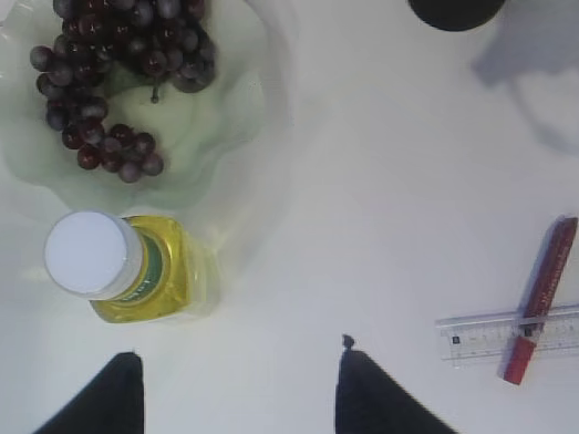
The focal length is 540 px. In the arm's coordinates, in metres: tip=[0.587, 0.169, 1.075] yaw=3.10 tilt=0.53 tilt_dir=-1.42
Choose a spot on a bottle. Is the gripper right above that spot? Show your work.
Bottle: at (137, 266)
Going straight down, the gripper lands at: (278, 350)
Gap right in the picture ~ -0.060 m
Gap up in the picture ~ 0.044 m
Picture right, in the arm's axes = (cos(yaw), sin(yaw)) = (cos(3.10), sin(3.10)) = (-0.999, 0.042)
Picture up, in the arm's axes = (-sin(yaw), cos(yaw)) = (-0.042, -0.999)
Move = gap right * picture right + gap up * picture up = -0.060 * (-0.999, 0.042) + 0.044 * (-0.042, -0.999) = (0.058, -0.046) m
Goal = tip + move = (0.587, 0.169) + (0.058, -0.046) = (0.645, 0.123) m
Distance to move = sqrt(0.058**2 + (-0.046)**2) = 0.074 m
Lined up (within 0.02 m)? 0.074 >= 0.02, so no
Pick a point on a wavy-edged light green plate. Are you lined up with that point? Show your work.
Wavy-edged light green plate: at (197, 127)
Going straight down, the gripper lands at: (278, 350)
Gap right in the picture ~ -0.068 m
Gap up in the picture ~ 0.184 m
Picture right, in the arm's axes = (cos(yaw), sin(yaw)) = (cos(3.10), sin(3.10)) = (-0.999, 0.042)
Picture up, in the arm's axes = (-sin(yaw), cos(yaw)) = (-0.042, -0.999)
Move = gap right * picture right + gap up * picture up = -0.068 * (-0.999, 0.042) + 0.184 * (-0.042, -0.999) = (0.060, -0.187) m
Goal = tip + move = (0.587, 0.169) + (0.060, -0.187) = (0.647, -0.018) m
Distance to move = sqrt(0.060**2 + (-0.187)**2) = 0.196 m
Lined up (within 0.02 m)? 0.196 >= 0.02, so no
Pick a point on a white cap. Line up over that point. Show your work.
White cap: at (93, 251)
Going straight down, the gripper lands at: (278, 350)
Gap right in the picture ~ -0.076 m
Gap up in the picture ~ 0.048 m
Picture right, in the arm's axes = (cos(yaw), sin(yaw)) = (cos(3.10), sin(3.10)) = (-0.999, 0.042)
Picture up, in the arm's axes = (-sin(yaw), cos(yaw)) = (-0.042, -0.999)
Move = gap right * picture right + gap up * picture up = -0.076 * (-0.999, 0.042) + 0.048 * (-0.042, -0.999) = (0.074, -0.051) m
Goal = tip + move = (0.587, 0.169) + (0.074, -0.051) = (0.661, 0.118) m
Distance to move = sqrt(0.074**2 + (-0.051)**2) = 0.090 m
Lined up already (within 0.02 m)? 0.090 >= 0.02, so no
